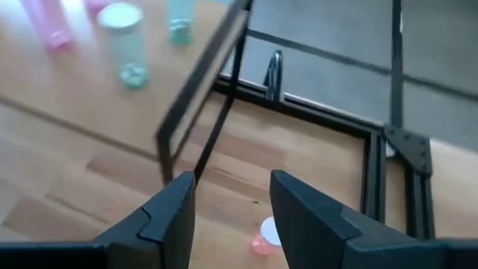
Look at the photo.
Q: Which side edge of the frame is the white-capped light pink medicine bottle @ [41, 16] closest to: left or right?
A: left
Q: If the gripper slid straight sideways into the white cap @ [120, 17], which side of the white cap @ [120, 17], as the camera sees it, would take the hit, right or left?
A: right
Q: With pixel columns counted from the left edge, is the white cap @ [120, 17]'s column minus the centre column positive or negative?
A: negative
